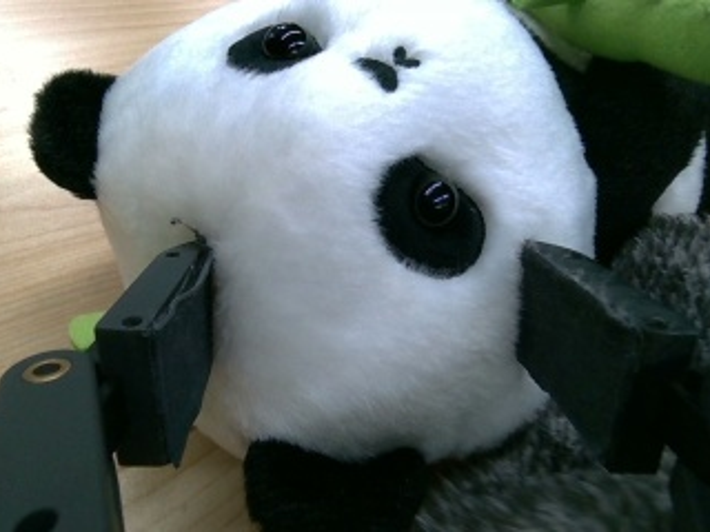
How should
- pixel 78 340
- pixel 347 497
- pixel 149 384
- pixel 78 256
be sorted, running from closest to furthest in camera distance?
pixel 149 384
pixel 347 497
pixel 78 340
pixel 78 256

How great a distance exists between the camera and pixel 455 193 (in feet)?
0.295

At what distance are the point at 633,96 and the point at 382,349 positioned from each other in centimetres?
8.9

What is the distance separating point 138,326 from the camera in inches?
2.66

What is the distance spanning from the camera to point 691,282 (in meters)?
0.124

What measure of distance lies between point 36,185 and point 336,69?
0.459 feet

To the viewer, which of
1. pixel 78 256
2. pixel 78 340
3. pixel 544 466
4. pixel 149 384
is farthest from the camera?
pixel 78 256

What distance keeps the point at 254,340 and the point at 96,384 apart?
0.033 metres

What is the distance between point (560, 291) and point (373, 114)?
51mm

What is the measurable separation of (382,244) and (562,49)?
7.6 cm

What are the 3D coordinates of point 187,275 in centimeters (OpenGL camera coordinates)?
(-3.0, -0.2, -8.4)

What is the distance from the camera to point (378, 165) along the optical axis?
100 mm

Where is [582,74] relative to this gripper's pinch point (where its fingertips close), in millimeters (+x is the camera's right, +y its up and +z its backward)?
(56, 51, -14)

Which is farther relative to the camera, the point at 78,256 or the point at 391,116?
the point at 78,256

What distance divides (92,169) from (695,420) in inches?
5.14

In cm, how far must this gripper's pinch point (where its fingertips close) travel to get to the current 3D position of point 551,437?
5.9

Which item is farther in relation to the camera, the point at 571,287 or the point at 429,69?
the point at 429,69

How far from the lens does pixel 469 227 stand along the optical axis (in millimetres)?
91

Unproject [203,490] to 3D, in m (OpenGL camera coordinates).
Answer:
(-0.043, -0.063, -0.131)

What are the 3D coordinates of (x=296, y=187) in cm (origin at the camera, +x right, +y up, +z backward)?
(-1.2, 1.7, -10.0)

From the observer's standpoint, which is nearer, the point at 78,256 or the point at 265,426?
the point at 265,426

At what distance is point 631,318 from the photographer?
0.228 ft

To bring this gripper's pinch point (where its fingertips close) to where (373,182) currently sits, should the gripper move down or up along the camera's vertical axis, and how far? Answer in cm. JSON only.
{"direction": "up", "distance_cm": 1.9}

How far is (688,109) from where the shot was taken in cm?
12.5

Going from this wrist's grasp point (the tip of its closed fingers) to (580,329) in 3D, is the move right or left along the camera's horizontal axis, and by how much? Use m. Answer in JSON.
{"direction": "right", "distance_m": 0.034}

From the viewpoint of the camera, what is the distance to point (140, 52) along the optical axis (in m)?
0.252

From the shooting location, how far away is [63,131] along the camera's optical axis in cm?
10.7
